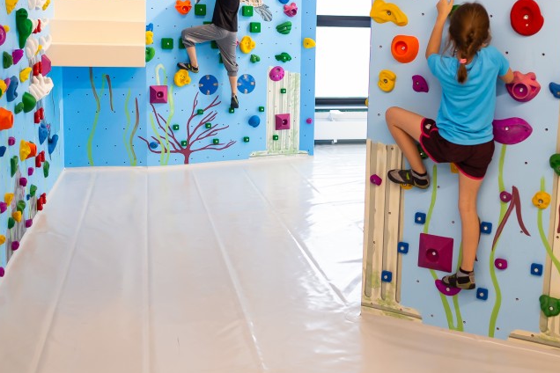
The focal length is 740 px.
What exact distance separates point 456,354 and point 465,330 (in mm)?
191

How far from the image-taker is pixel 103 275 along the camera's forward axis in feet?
12.7

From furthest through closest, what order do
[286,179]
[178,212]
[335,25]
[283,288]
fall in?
[335,25] > [286,179] > [178,212] > [283,288]

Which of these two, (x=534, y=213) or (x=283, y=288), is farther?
(x=283, y=288)

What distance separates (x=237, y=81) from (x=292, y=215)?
191 centimetres

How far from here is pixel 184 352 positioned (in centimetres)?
304

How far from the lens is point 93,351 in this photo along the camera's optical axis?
305cm

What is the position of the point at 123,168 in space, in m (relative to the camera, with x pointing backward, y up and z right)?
(-6.30, 0.16, -1.28)

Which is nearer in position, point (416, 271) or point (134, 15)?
point (416, 271)

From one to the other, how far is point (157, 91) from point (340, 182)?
1704 mm

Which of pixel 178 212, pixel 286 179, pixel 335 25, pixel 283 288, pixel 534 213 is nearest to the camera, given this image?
pixel 534 213

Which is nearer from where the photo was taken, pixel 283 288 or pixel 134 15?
pixel 283 288

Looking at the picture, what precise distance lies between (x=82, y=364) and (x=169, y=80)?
3.62m

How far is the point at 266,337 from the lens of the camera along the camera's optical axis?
3.15m

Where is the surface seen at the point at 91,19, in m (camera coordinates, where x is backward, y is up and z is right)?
(-5.86, 1.31, -1.47)

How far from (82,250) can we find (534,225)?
97.4 inches

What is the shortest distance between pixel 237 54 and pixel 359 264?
2854 millimetres

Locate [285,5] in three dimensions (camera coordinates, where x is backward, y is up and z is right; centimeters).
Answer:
(-637, 157, 5)

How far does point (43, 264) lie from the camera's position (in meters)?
4.00

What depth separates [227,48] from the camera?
612cm

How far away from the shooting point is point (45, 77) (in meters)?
4.77

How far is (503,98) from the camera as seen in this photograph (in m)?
2.92

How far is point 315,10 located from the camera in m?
6.62
